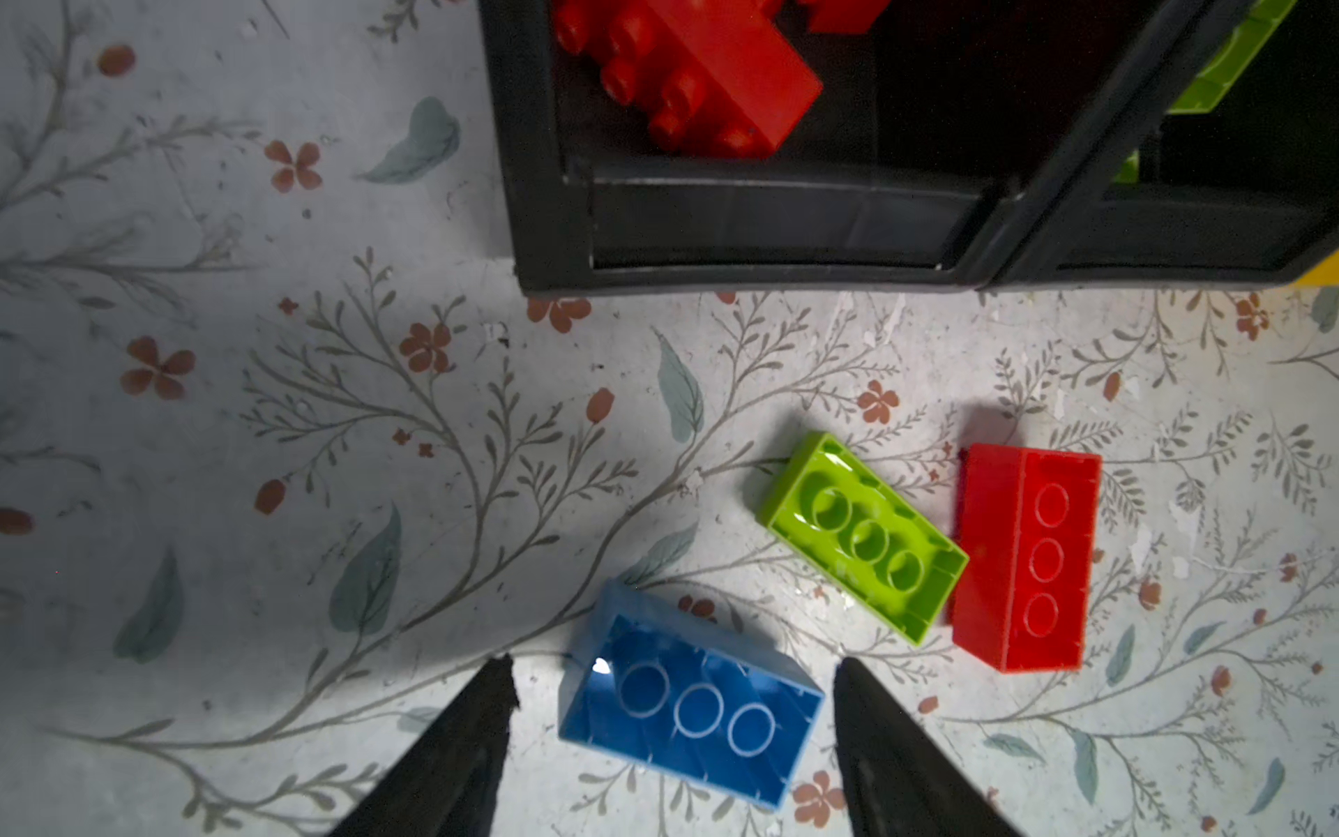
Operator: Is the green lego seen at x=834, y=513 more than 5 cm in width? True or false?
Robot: false
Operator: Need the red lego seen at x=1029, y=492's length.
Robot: That's around 6.3 cm.
